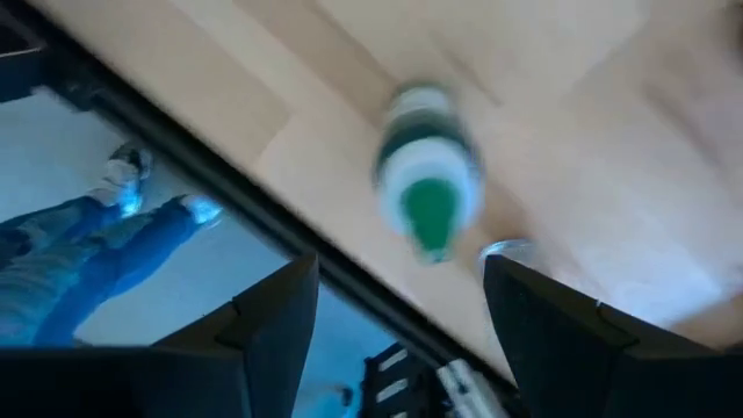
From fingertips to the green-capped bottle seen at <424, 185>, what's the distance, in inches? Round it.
about 1 in
